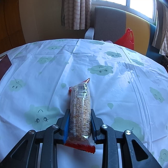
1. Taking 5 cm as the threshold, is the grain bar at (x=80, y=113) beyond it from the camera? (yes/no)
Yes
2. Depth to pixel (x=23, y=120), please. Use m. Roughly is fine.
It's 0.10 m away.
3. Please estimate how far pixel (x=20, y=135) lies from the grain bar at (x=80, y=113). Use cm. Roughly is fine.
Looks like 11 cm.
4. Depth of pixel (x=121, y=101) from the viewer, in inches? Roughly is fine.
Depth: 6 in.
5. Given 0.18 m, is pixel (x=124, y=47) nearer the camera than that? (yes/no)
No
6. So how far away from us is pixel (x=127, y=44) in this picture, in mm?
It's 498 mm away.
